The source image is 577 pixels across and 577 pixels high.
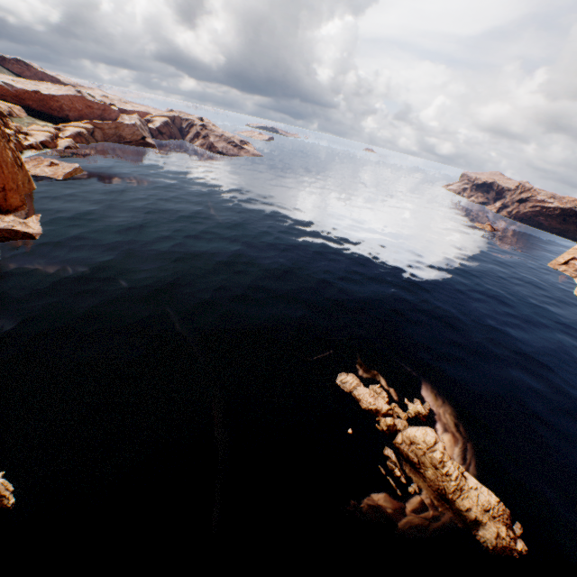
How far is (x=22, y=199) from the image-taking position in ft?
157

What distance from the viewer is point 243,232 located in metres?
59.1

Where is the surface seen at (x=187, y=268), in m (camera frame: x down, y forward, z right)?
(-3.04, 43.22, -15.06)

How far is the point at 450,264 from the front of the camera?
222 feet

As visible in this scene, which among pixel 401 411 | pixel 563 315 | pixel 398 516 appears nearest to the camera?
pixel 398 516

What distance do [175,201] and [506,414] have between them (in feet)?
227

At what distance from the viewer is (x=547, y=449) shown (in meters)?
28.5

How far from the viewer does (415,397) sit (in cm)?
3083

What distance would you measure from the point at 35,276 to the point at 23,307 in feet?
20.8

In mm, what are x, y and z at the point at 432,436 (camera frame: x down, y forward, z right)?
(12329, 23984, 11955)

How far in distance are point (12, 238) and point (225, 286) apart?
98.5 ft

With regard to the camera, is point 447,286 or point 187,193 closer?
point 447,286

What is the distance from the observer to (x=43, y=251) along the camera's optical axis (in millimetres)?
39312

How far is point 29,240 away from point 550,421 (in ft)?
229

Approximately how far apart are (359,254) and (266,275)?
24.5 m

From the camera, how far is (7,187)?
1772 inches

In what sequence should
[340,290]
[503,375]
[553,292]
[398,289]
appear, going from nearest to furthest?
[503,375]
[340,290]
[398,289]
[553,292]

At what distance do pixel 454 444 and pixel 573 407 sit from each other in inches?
793

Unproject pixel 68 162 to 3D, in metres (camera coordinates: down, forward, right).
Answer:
(-32.31, 74.12, -56.40)

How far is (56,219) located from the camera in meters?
47.6

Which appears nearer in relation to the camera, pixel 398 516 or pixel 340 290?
pixel 398 516

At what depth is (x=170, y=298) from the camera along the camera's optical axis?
119ft
